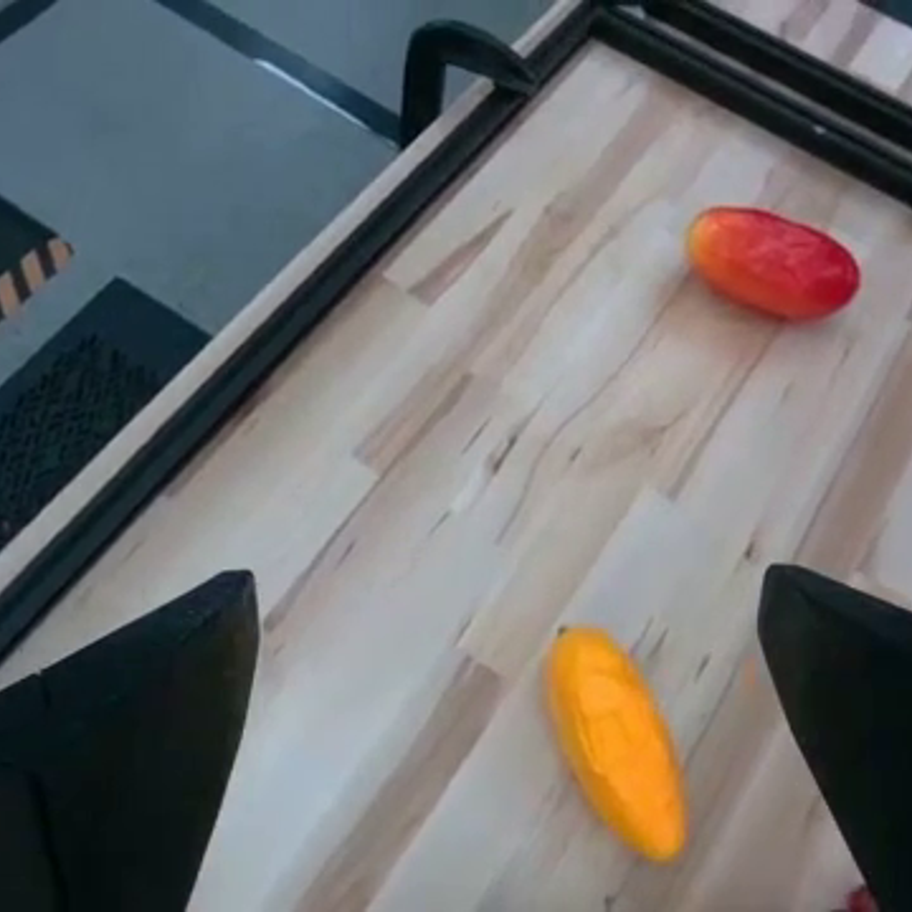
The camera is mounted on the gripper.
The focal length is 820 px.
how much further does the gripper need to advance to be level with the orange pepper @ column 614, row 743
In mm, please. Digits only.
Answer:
229
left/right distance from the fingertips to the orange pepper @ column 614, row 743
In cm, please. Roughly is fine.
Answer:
8 right
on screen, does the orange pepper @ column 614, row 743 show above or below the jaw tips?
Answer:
below
